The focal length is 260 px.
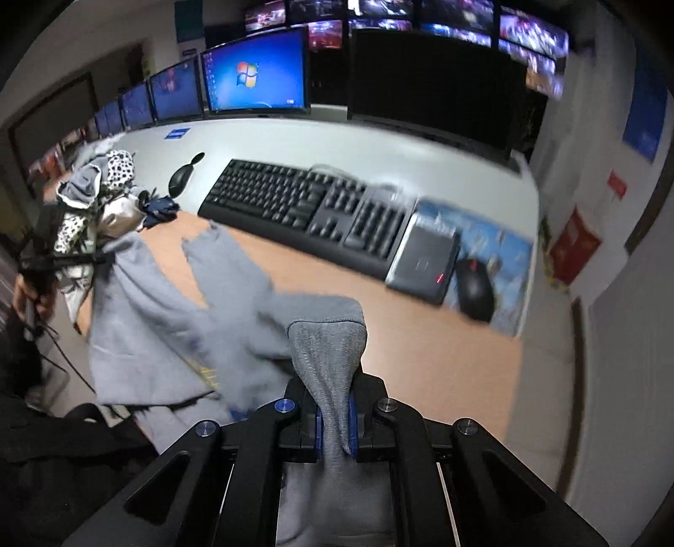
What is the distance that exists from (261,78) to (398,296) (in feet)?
2.60

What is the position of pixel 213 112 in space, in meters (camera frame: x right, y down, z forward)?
(-0.476, -0.688, 0.805)

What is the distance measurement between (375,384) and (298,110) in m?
0.83

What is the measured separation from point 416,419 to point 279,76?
0.88 m

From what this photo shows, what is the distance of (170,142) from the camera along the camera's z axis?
0.76 m

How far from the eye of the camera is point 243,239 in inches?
19.04

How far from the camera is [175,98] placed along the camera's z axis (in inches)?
31.62

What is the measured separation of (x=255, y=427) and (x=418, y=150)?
2.070 ft

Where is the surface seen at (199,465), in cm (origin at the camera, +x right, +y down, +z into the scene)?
(-3.5, 4.8, 4.9)

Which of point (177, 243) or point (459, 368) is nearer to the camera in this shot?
point (459, 368)

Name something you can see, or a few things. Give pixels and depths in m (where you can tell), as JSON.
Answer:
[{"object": "black box", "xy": [425, 261], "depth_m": 0.392}, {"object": "sweatshirt", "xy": [177, 320]}, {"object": "mouse", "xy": [474, 290], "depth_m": 0.354}]

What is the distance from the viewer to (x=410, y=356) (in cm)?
34.1

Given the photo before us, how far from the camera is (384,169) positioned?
51.6 centimetres

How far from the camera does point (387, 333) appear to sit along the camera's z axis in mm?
361

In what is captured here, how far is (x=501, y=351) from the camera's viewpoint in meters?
0.33

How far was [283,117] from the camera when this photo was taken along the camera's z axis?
0.70 meters

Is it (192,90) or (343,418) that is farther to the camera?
(192,90)
